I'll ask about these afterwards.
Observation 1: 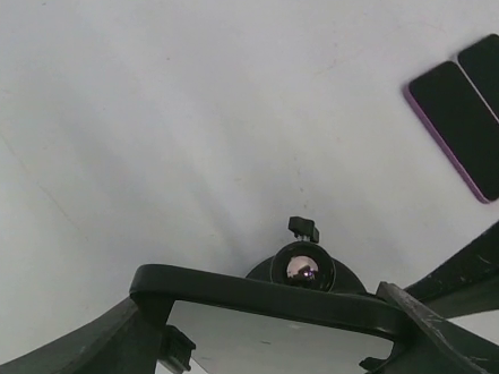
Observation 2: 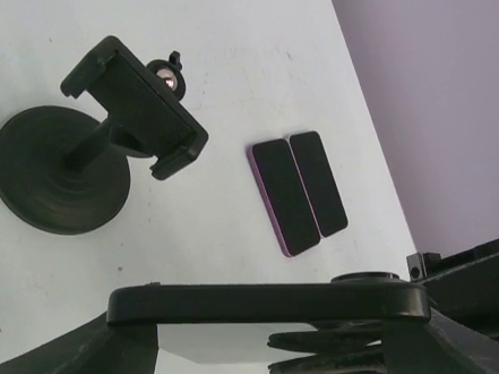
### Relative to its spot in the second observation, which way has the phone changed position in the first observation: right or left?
right

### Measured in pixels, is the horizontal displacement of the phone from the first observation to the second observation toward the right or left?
left

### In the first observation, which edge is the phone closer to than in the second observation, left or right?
right

